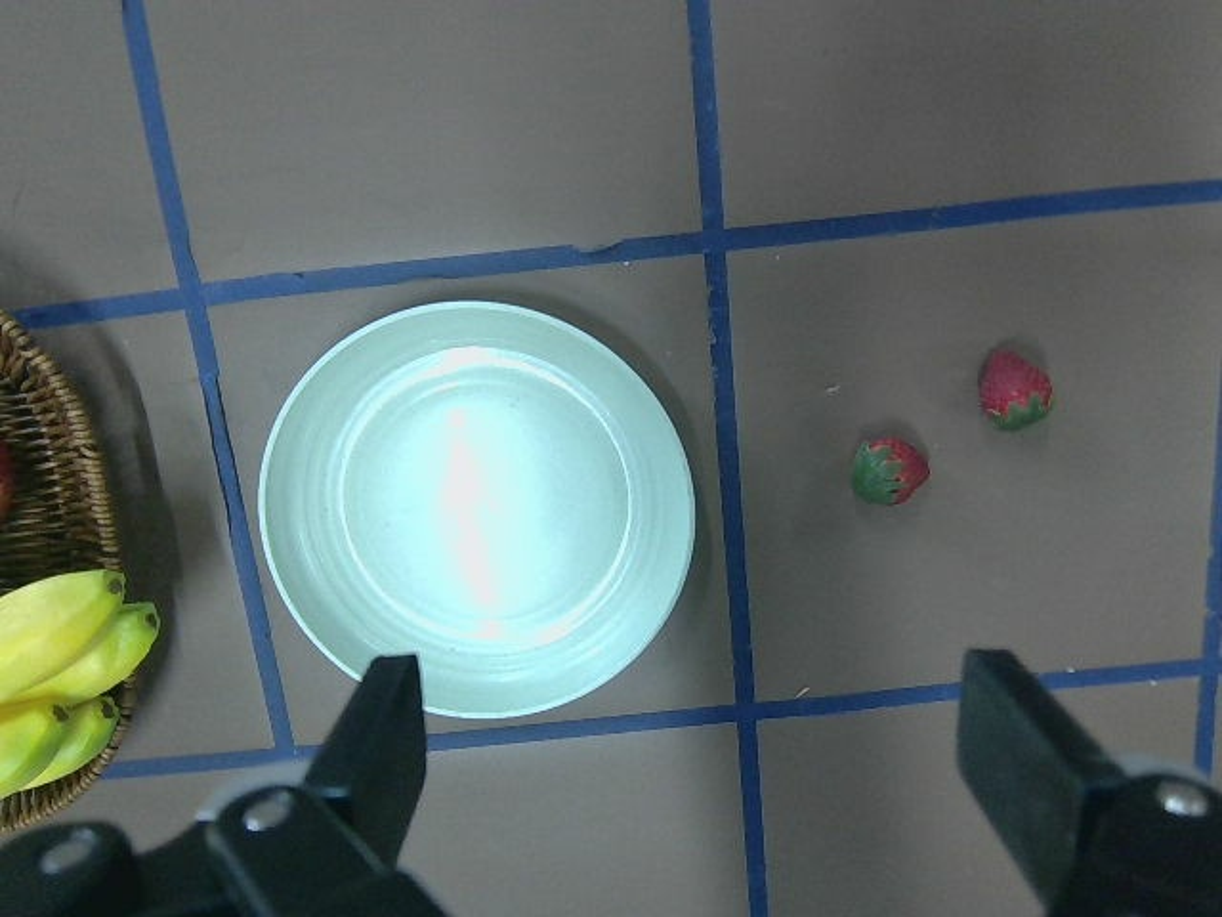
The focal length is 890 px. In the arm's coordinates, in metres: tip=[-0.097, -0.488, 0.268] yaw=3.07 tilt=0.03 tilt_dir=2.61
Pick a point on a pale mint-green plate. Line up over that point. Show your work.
Pale mint-green plate: at (478, 507)
Spot straight below the gripper: (650, 422)
Offset right in the image: about -0.082 m
Offset up in the image: about -0.042 m
Image right, in the arm's axes = (cos(yaw), sin(yaw)) = (cos(3.07), sin(3.07)) = (-0.997, 0.072)
Image up, in the arm's axes = (-sin(yaw), cos(yaw)) = (-0.072, -0.997)
Move = offset right * image right + offset up * image up = -0.082 * (-0.997, 0.072) + (-0.042) * (-0.072, -0.997) = (0.085, 0.036) m
Target = tip + move = (-0.097, -0.488) + (0.085, 0.036) = (-0.012, -0.452) m
Distance to move = sqrt(0.085^2 + 0.036^2) = 0.092 m
Lined up already (within 0.02 m)? 0.092 >= 0.02, so no
